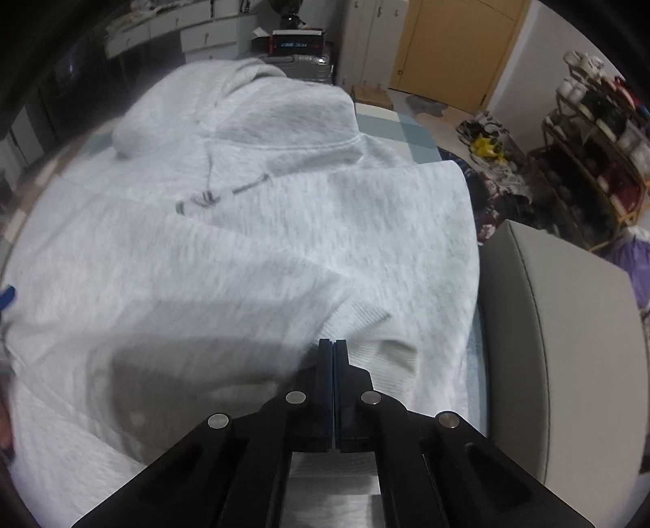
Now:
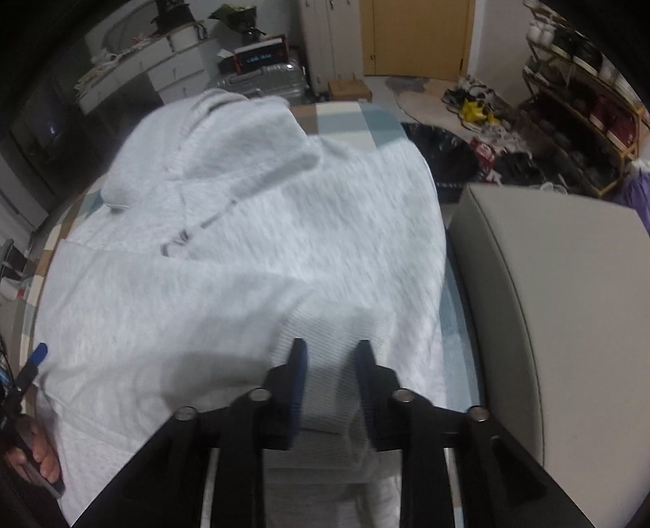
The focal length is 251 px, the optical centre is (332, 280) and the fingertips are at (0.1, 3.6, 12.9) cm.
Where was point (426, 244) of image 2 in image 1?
[463, 265]
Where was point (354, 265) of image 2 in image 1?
[392, 271]
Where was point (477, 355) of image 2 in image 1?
[487, 376]
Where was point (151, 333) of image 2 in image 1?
[146, 301]
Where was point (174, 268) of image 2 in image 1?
[191, 231]
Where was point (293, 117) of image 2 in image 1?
[352, 106]
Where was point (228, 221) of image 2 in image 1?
[267, 194]
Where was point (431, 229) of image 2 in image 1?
[469, 252]
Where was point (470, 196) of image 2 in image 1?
[508, 230]
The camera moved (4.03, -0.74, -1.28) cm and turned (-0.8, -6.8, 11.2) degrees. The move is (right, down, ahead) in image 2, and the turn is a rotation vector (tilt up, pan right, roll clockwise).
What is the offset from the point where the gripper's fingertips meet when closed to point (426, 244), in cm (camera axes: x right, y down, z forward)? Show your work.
Match in image 1: (463, 265)
Lens distortion: too large to triangulate
Estimated depth ≈ 15.2 cm
Right of the camera ≈ 6.0 cm
Down from the camera ≈ -2.3 cm
Offset = (right, down, depth) - fingertips = (6.0, -2.3, 15.2) - (0.1, 3.6, 12.9) = (5.9, -5.9, 2.3) cm
Between the fingers? no
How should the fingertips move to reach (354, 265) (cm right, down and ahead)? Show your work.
Match in image 1: (392, 271)
Lens distortion: small
With the camera's turn undone = (392, 271) rotated by (0.8, 6.8, -11.2) degrees = (421, 252)
Disparity in x = 421 - 354 = 67 px
Pixels from centre = 421 - 332 = 89 px
Depth = (focal length * move right - pixels from centre * move ahead) / disparity = (251 * 4.03 - 89 * (-1.28)) / 67 = (1011.53 - (-113.92)) / 67 = 1125.45 / 67 = 16.8 cm
Right of the camera = (x - centre x) * depth / focal length = (354 - 332) * 16.8 / 251 = 1.5 cm
Down from the camera = (y - centre y) * depth / focal length = (265 - 280) * 16.8 / 251 = -1.0 cm
Offset = (right, down, depth) - fingertips = (1.5, -1.0, 16.8) - (0.1, 3.6, 12.9) = (1.4, -4.6, 3.9) cm
Between the fingers? no
